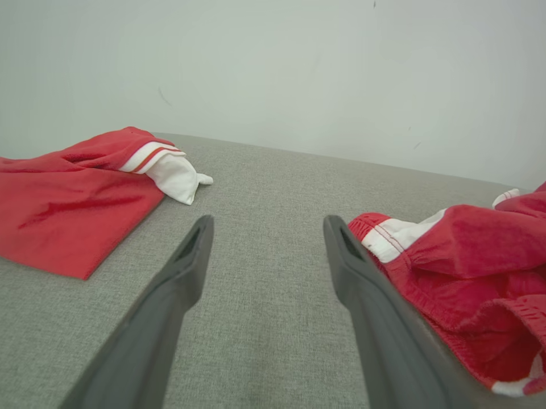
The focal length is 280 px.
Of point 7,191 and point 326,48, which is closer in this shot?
point 7,191

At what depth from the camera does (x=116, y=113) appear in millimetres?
576

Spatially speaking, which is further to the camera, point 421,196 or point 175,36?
point 175,36

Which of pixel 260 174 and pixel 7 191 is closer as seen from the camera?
pixel 7 191

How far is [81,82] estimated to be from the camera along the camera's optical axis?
0.543 metres

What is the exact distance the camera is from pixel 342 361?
0.555 ft

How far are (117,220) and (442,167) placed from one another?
0.662m

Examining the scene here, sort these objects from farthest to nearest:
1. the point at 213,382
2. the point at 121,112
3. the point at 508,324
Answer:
the point at 121,112 > the point at 508,324 > the point at 213,382

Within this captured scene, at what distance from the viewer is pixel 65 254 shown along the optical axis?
0.609 feet

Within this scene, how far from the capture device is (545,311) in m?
0.160

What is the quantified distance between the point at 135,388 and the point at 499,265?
0.807 ft

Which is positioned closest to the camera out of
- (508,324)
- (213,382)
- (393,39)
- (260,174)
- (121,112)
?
(213,382)

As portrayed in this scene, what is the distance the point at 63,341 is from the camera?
6.11 inches

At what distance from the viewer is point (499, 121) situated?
22.53 inches

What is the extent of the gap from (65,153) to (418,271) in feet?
0.938

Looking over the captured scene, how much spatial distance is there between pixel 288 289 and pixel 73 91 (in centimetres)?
63.4

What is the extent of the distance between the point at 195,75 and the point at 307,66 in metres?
0.221

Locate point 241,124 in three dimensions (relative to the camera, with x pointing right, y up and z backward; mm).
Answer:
(-68, 172, -582)

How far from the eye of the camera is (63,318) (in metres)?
0.165

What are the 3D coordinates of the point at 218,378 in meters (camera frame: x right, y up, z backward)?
(-0.030, -0.097, -0.153)

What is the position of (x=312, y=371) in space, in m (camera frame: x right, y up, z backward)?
(0.023, -0.097, -0.163)

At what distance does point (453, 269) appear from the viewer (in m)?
0.195

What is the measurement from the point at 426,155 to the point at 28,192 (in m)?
0.676
